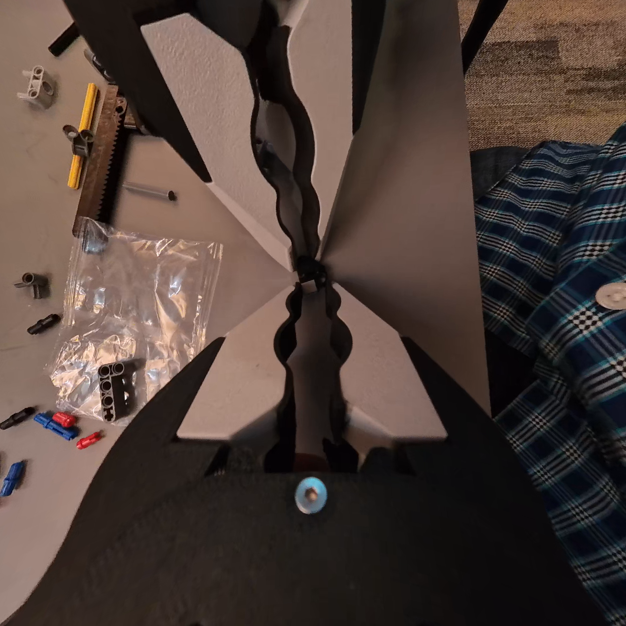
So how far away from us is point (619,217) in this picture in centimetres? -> Looks like 11.0 centimeters.
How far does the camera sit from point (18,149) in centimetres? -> 17.0 centimeters from the camera.
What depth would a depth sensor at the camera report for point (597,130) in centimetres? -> Estimated at 90.6 centimeters.
